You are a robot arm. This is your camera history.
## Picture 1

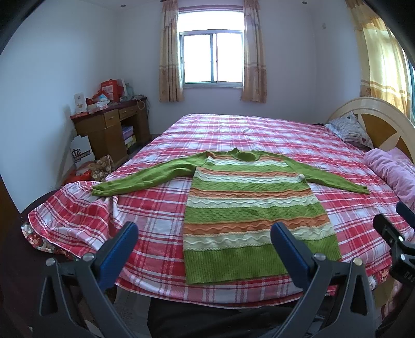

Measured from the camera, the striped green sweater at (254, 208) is 0.40 m away.
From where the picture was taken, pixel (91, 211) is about 0.37 m away.
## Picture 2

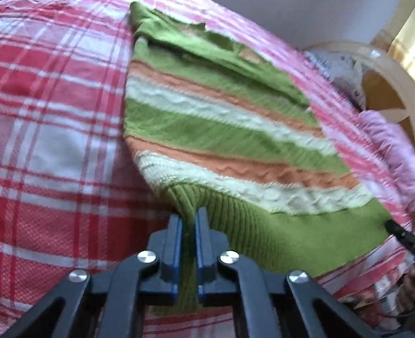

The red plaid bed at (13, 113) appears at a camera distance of 0.13 m.
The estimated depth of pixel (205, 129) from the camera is 0.23 m.
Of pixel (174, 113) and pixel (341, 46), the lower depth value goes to pixel (174, 113).
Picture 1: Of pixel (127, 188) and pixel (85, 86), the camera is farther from pixel (85, 86).
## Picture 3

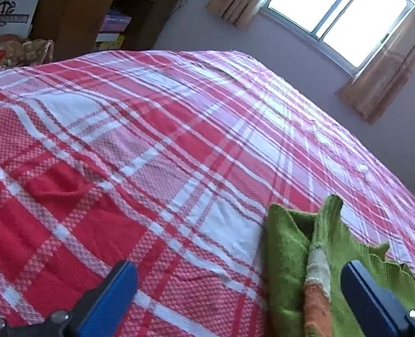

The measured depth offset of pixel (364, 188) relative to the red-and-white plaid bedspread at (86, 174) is 0.35 m.
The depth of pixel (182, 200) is 0.17 m.
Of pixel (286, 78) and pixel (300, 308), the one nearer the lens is pixel (300, 308).
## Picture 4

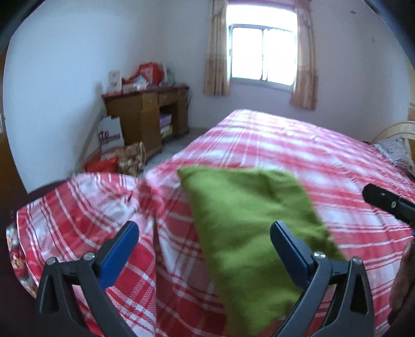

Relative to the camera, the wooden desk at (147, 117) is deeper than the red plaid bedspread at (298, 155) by 0.97 m.
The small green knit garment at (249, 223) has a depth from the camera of 0.20 m.
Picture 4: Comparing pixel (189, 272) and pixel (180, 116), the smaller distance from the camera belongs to pixel (189, 272).
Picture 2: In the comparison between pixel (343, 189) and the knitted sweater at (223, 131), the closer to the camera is the knitted sweater at (223, 131).
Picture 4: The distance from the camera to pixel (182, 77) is 2.10 m.
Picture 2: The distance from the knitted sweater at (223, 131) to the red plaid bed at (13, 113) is 0.22 m.
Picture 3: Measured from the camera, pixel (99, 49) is 1.51 m away.
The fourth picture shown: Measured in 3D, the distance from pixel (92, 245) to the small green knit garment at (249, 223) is 0.23 m.
